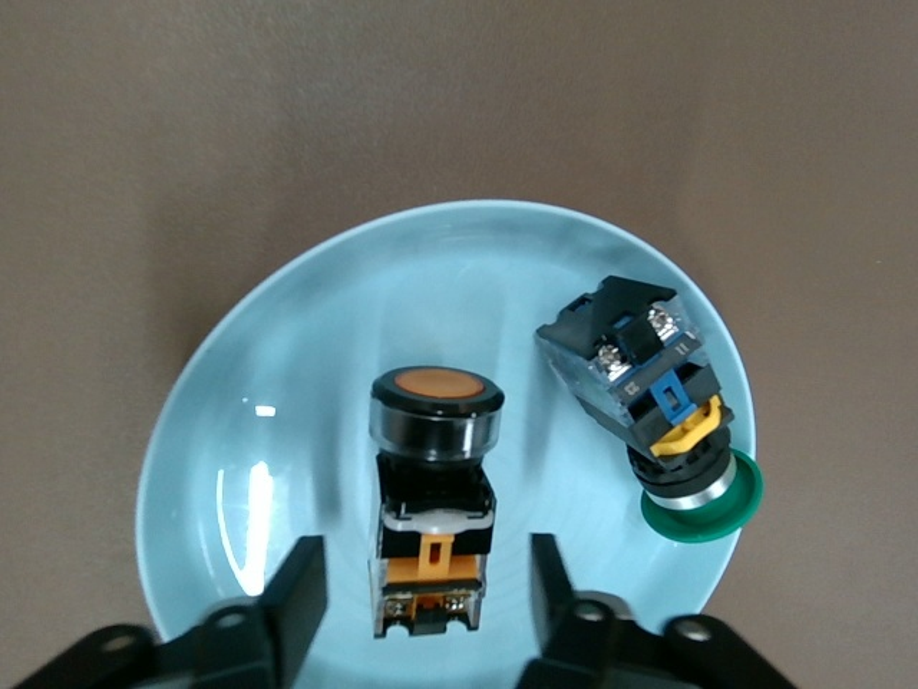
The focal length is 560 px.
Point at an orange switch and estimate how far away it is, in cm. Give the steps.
Position in the image: (432, 474)
Endpoints: (435, 634), (437, 367)
Apparent span = √((437 − 435)² + (634 − 367)²) = 267 px
True span ≈ 7.2 cm
Distance from the camera = focal length × true span ÷ apparent span = 560 × 7.2 ÷ 267 = 15.1 cm
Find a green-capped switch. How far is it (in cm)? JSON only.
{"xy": [659, 409], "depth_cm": 14.5}
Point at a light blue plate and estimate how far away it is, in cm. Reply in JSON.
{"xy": [287, 416], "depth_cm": 15.8}
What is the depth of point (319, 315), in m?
0.150
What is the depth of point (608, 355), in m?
0.142
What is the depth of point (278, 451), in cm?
16.1
